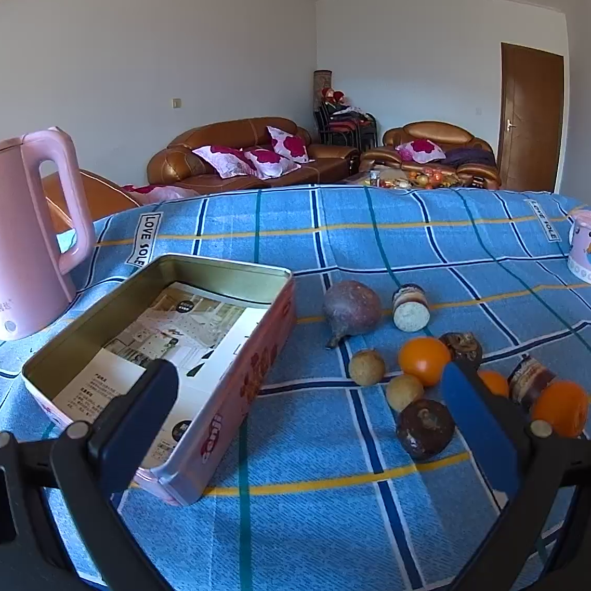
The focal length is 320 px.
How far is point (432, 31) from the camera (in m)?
3.020
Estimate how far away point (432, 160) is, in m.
3.018
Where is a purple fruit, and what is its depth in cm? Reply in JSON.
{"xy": [350, 303], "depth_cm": 24.3}
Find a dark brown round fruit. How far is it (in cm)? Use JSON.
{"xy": [425, 428], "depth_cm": 15.6}
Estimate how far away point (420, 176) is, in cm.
189.8
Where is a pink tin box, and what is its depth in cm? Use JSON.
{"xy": [203, 439], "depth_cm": 14.2}
